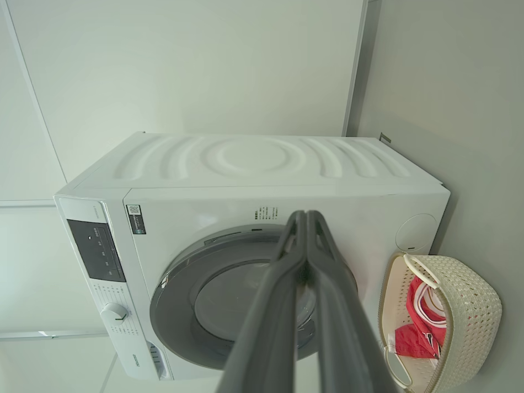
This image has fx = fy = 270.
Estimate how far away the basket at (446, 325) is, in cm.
59.8
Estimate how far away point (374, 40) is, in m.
0.99
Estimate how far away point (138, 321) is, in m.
0.65
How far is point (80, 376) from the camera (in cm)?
120.8
